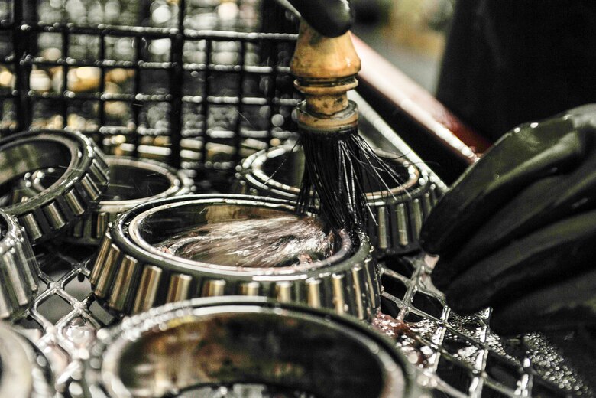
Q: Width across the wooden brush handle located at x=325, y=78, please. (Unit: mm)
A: That'd be about 27 millimeters.
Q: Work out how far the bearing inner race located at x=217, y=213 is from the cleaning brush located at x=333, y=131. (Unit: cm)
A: Around 6.5 centimeters.
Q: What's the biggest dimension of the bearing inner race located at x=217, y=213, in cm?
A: close to 9.9 centimeters
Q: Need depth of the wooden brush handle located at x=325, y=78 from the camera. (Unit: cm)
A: I'd estimate 48.6 centimeters.
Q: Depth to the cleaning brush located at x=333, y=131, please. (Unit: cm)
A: Approximately 49.7 centimeters.
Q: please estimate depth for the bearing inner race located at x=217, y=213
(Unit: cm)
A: The depth is 50.0 centimeters.
